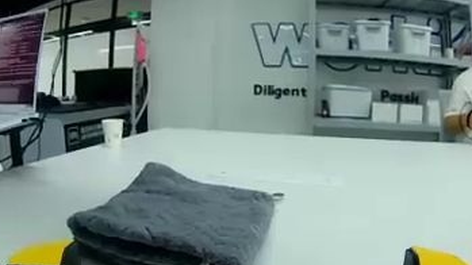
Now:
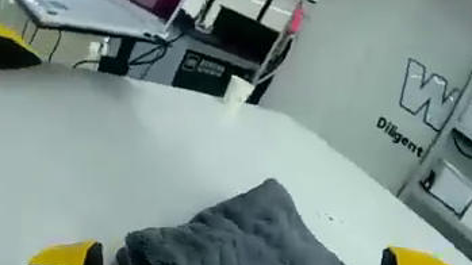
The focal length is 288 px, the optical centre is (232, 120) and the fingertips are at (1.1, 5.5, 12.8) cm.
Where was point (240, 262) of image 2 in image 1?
[137, 204]
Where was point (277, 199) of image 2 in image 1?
[159, 172]
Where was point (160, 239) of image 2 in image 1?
[84, 212]
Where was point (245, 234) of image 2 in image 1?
[137, 193]
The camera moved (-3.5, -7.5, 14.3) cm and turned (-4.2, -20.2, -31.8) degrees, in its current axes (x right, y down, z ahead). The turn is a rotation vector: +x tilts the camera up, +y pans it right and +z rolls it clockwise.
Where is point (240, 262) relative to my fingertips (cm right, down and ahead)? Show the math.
Same point in image 1: (137, 204)
Lens distortion: too large to triangulate
Estimated depth ≈ 20.4 cm
Right of the camera ≈ 0.6 cm
Down from the camera ≈ 11.1 cm
From the fingertips = (right, down, depth) - fingertips = (0.6, 11.1, 20.4) - (1.1, 5.5, 12.8) = (-0.5, 5.6, 7.6) cm
Between the fingers? no
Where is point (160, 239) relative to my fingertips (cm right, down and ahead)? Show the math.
Same point in image 1: (84, 212)
Lens distortion: too large to triangulate
Estimated depth ≈ 18.3 cm
Right of the camera ≈ -5.0 cm
Down from the camera ≈ 8.3 cm
From the fingertips = (right, down, depth) - fingertips = (-5.0, 8.3, 18.3) - (1.1, 5.5, 12.8) = (-6.1, 2.8, 5.5) cm
Between the fingers? no
